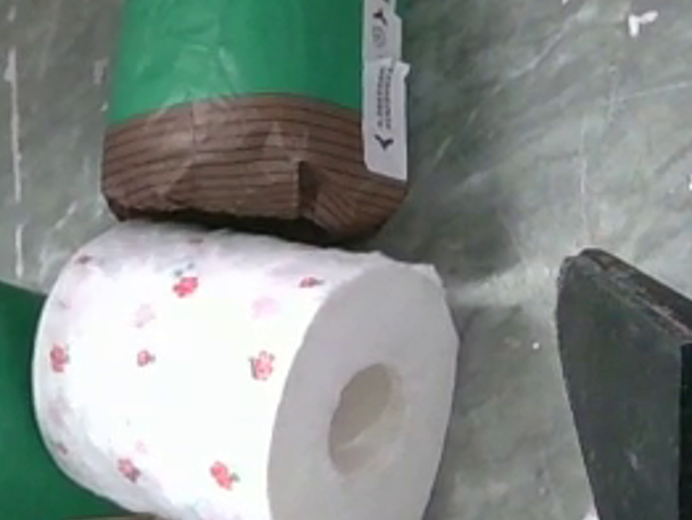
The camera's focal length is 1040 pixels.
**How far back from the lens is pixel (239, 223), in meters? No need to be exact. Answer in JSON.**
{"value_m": 0.41}

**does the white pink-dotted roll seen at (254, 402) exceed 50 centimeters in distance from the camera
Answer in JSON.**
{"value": false}

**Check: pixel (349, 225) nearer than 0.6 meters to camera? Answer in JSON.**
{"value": true}

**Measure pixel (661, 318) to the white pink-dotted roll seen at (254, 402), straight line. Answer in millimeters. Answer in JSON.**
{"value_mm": 214}

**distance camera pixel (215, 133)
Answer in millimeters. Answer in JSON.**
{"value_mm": 357}

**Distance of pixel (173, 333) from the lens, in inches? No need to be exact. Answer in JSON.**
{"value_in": 13}

